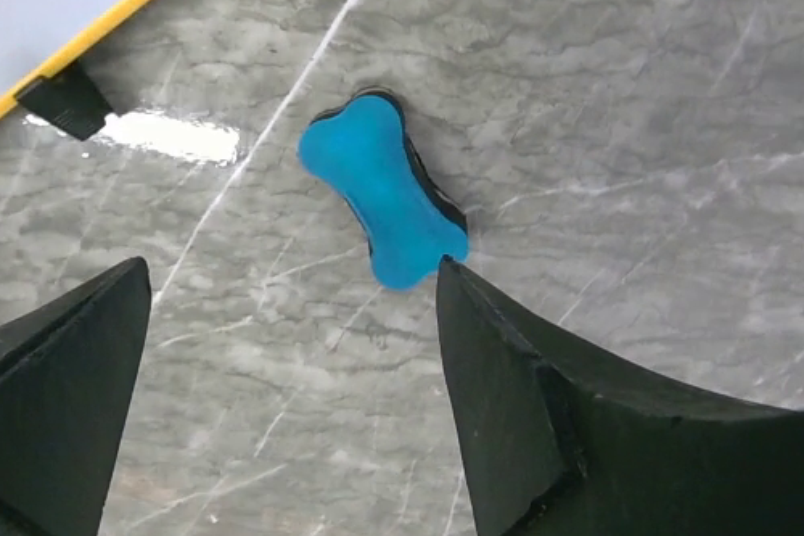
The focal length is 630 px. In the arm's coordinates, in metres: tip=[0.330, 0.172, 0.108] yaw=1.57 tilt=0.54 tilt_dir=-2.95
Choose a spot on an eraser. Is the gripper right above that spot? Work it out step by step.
Eraser: pixel (383, 190)
Where the gripper would land: (326, 170)
Gap right in the picture ≈ 0.020 m
Gap up in the picture ≈ -0.006 m
Picture right, in the arm's axes = (cos(yaw), sin(yaw)) = (cos(1.57), sin(1.57)) = (0.001, 1.000)
Picture up, in the arm's axes = (-sin(yaw), cos(yaw)) = (-1.000, 0.001)
Move = gap right × picture right + gap up × picture up = 0.020 × (0.001, 1.000) + (-0.006) × (-1.000, 0.001) = (0.006, 0.020) m
Target = tip + move = (0.330, 0.172) + (0.006, 0.020) = (0.336, 0.192) m
Distance to move = √(0.006² + 0.020²) = 0.021 m
Lined up (within 0.02 m)? 0.021 ≥ 0.02, so no
